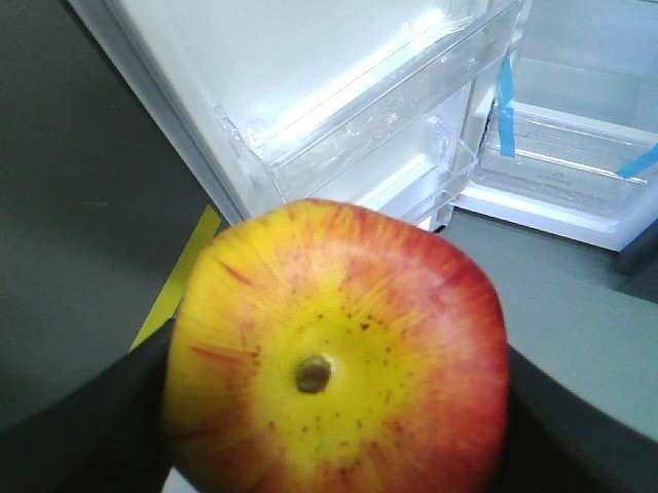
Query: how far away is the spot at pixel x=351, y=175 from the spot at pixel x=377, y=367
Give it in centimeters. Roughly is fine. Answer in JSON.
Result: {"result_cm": 60}
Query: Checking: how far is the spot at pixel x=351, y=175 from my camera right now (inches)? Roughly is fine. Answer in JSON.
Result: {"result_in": 27}
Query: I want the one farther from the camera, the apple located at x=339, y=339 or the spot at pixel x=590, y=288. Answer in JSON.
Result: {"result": "spot at pixel x=590, y=288"}
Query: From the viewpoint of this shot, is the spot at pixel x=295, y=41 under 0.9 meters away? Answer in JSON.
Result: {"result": true}
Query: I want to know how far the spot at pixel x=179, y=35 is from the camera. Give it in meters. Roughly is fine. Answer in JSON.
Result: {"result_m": 0.35}
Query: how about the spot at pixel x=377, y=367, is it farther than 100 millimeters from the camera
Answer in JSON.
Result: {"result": false}
